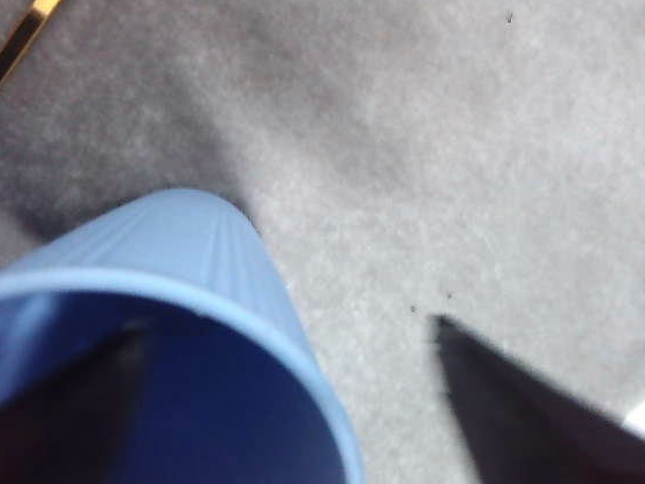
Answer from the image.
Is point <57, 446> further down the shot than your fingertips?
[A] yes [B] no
[A]
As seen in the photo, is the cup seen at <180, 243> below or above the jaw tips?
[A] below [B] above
[B]
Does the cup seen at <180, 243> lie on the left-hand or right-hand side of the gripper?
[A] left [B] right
[A]
